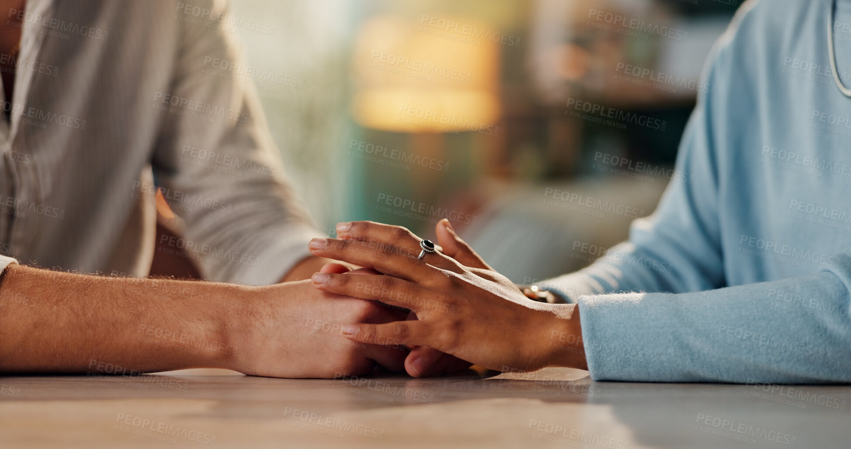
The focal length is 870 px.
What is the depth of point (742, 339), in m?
0.43
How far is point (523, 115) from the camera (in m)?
1.95
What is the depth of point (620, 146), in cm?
174.1
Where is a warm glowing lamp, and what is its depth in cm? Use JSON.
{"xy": [425, 75], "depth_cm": 191.2}
